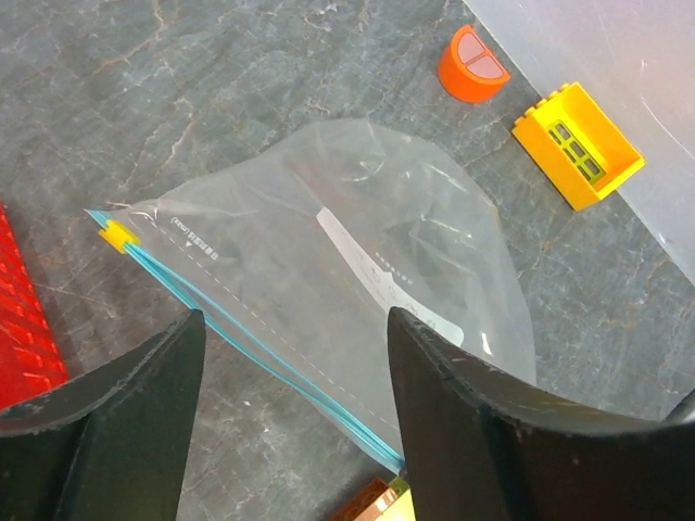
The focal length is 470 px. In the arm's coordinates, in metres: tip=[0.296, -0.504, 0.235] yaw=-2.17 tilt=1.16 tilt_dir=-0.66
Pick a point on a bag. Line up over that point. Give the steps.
Bag: at (342, 228)
Spot straight below the gripper: (254, 363)
Gap right in the image: about 0.070 m
Gap up in the image: about 0.109 m
Image right, in the arm's axes = (cos(yaw), sin(yaw)) = (cos(-2.17), sin(-2.17)) = (-0.564, -0.826)
Image up, in the arm's axes = (-sin(yaw), cos(yaw)) = (0.826, -0.564)
Move = gap right * image right + gap up * image up = 0.070 * (-0.564, -0.826) + 0.109 * (0.826, -0.564) = (0.051, -0.119) m
Goal = tip + move = (0.296, -0.504) + (0.051, -0.119) = (0.347, -0.623) m
Length of the move = sqrt(0.051^2 + (-0.119)^2) = 0.129 m
Lined up to begin with (within 0.02 m)? 0.129 >= 0.02, so no
